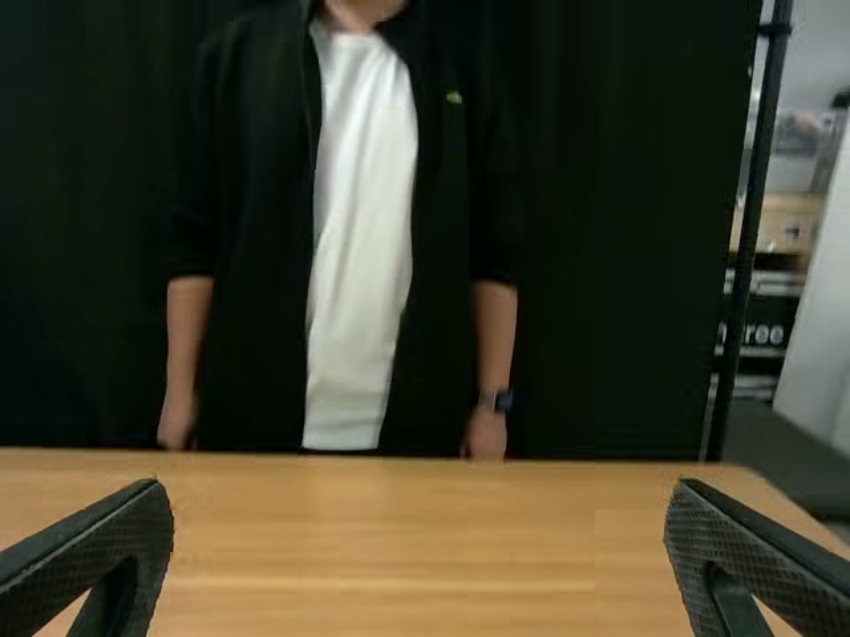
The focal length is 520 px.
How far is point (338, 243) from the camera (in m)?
0.696
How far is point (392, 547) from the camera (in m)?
0.509
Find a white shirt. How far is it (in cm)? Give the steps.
Position in the image: (353, 227)
Edge pixels: (356, 449), (364, 34)
Size in the image = √((364 − 356)² + (449 − 34)²) = 415 px
Real size ≈ 57.1 cm
Depth = focal length × real size ÷ size in the image = 520 × 57.1 ÷ 415 = 71.5 cm
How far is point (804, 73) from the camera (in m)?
2.018
